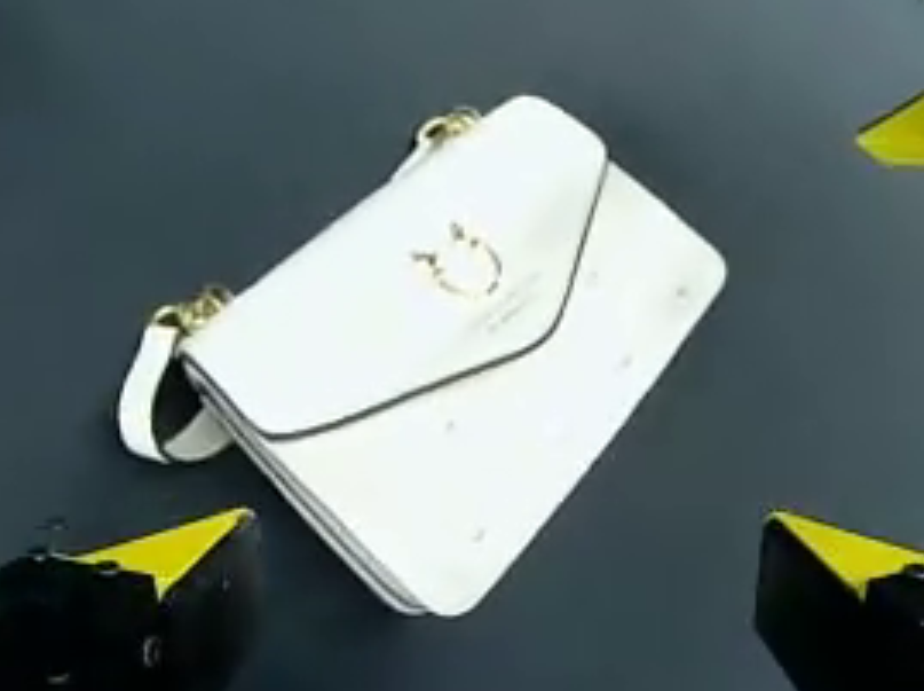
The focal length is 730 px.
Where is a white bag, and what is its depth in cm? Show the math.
Pixel: (437, 345)
Edge pixels: (307, 246), (586, 469)
Apparent span = sqrt((586 - 307)^2 + (469 - 246)^2) = 357 px
True span ≈ 13.4 cm
Distance from the camera = focal length * true span / apparent span = 730 * 13.4 / 357 = 27.4 cm
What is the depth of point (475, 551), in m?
0.24
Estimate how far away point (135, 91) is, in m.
0.32
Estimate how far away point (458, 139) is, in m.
0.31
